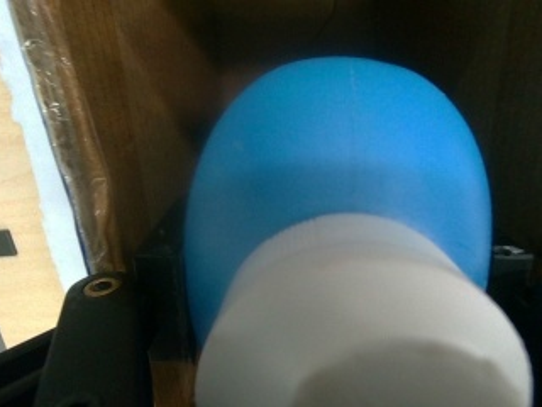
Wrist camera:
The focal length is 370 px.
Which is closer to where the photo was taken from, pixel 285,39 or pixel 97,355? pixel 97,355
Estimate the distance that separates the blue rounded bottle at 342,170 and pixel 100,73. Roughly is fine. 0.05 meters
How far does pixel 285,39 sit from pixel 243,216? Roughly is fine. 0.16 meters
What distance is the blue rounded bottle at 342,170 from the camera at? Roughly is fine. 0.08 meters
